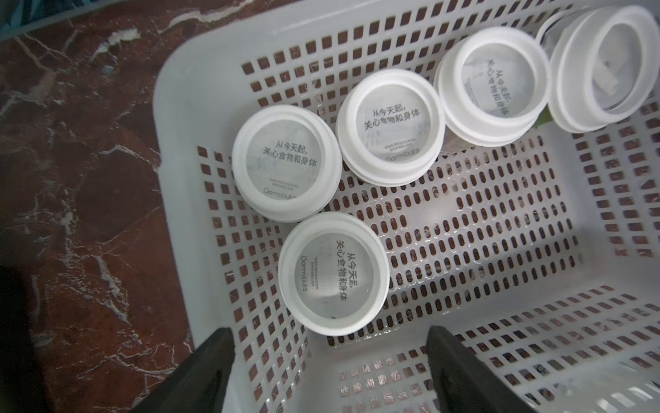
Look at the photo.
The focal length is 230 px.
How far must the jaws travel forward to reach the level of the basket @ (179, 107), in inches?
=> 3.0
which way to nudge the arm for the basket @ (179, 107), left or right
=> left
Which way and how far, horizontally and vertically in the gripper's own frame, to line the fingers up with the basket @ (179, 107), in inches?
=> left 3.3, up 3.0
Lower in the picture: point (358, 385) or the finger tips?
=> point (358, 385)
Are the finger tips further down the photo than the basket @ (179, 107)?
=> yes
